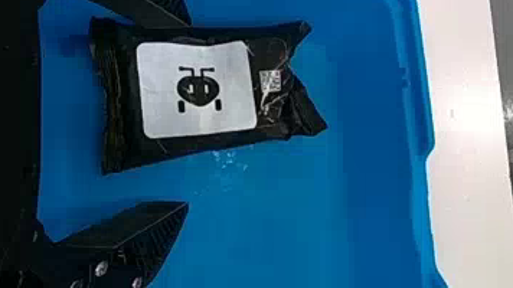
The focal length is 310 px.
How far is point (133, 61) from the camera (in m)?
0.179
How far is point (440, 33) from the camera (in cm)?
31.9
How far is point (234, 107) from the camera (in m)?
0.202
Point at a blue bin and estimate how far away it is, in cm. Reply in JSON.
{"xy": [307, 218], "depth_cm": 23.8}
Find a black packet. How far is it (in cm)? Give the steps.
Location: (176, 78)
Edge pixels: (105, 95), (296, 77)
Apparent span = sqrt((296 - 105)^2 + (95 - 77)^2) = 192 px
Physical span: about 11.8 cm
Depth = focal length * physical span / apparent span = 310 * 11.8 / 192 = 19.1 cm
